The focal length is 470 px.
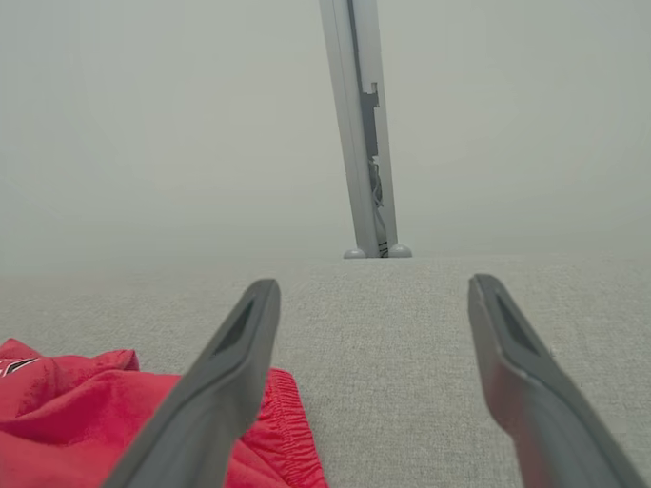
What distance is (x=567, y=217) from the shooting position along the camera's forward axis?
2.238 ft

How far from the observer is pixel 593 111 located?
60.8 cm

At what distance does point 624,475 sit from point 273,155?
723 mm

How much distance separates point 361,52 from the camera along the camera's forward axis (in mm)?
658

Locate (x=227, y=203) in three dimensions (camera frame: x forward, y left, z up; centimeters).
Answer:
(80.7, 16.1, 6.9)

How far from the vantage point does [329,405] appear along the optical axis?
0.284 metres

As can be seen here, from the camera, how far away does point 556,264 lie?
15.90 inches

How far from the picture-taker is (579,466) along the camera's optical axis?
60mm

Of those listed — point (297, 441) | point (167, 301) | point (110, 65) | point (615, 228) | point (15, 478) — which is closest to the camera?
point (15, 478)

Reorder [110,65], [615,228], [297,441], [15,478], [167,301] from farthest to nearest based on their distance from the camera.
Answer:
[110,65] → [615,228] → [167,301] → [297,441] → [15,478]

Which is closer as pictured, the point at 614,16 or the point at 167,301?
the point at 167,301

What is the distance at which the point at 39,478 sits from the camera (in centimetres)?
19.0

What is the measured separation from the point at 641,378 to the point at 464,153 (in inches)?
18.44

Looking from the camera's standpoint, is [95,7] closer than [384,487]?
No

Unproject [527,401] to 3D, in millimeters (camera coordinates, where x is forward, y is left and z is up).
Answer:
(73, -33, -26)

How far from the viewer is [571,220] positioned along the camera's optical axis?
68.2cm

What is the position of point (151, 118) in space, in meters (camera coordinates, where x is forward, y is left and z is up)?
(0.769, 0.272, 0.199)

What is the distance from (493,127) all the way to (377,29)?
0.695ft

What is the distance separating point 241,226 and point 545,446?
2.550 ft

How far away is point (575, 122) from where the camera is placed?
621 mm

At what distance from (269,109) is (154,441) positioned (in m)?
0.692

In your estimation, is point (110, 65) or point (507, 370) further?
point (110, 65)

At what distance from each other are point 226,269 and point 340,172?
30.2cm
